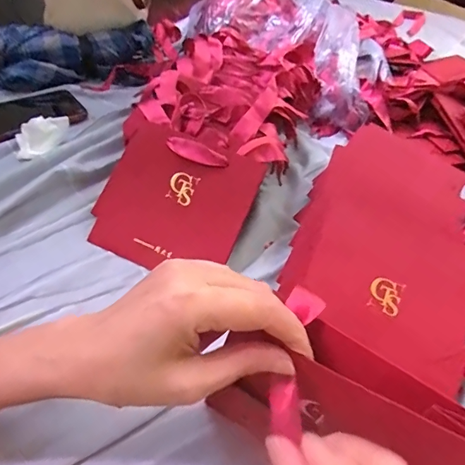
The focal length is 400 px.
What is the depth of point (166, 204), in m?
0.401
